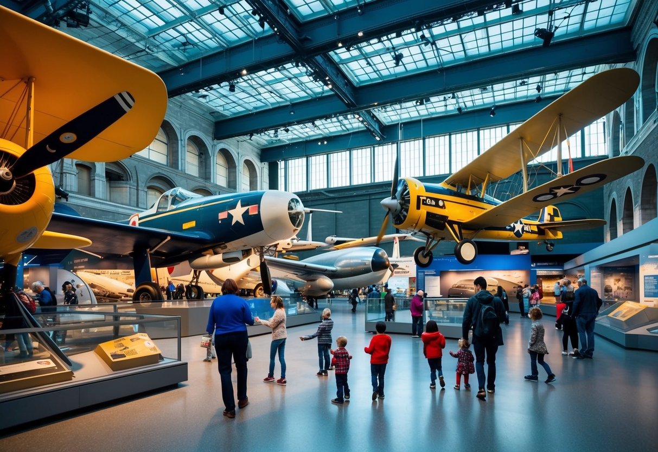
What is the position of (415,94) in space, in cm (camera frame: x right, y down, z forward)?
(472, -718, 2230)

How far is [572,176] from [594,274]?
1043 cm

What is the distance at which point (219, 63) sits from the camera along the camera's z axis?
21.0 meters

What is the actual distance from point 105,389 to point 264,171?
34299 mm

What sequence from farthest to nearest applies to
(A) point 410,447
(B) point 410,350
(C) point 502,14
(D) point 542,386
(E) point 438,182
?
1. (E) point 438,182
2. (C) point 502,14
3. (B) point 410,350
4. (D) point 542,386
5. (A) point 410,447

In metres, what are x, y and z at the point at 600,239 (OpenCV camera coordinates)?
(17.23, 0.88, 25.81)

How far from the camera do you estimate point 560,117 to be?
7.86 meters

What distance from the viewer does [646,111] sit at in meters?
15.8

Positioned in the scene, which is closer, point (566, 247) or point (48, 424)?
point (48, 424)

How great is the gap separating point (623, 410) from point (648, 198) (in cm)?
1539

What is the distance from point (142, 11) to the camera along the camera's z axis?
1886 cm

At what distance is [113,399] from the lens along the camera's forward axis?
4.58 m

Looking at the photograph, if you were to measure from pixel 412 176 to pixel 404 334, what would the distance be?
21881 mm

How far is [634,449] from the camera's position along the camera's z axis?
3381mm

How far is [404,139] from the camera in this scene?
31.9 meters

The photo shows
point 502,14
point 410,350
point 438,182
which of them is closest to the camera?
point 410,350

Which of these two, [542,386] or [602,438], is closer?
[602,438]

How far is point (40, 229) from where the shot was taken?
386cm

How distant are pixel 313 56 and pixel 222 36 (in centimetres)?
526

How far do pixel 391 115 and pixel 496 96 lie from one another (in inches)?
284

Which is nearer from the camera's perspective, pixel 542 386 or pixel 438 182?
pixel 542 386

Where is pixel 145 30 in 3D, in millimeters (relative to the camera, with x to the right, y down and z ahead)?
(-9156, -9766, 20328)

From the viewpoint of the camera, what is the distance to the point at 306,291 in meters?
19.2
